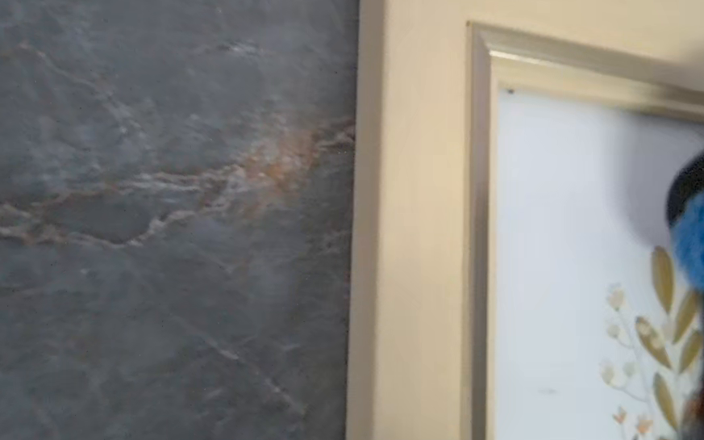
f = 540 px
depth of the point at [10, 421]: 3.6 in
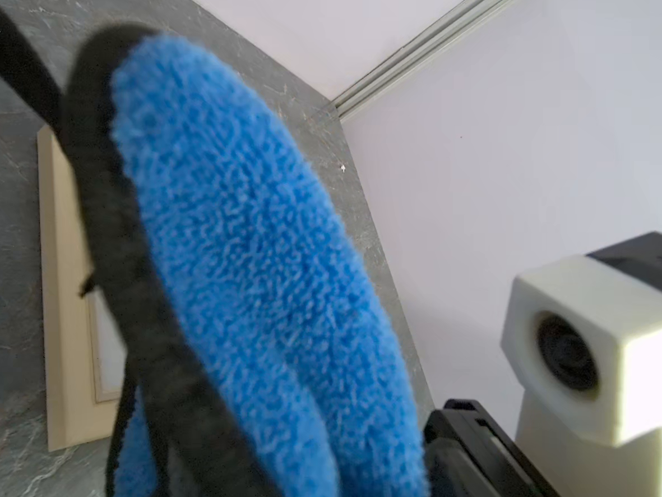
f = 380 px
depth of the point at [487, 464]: 4.5 in
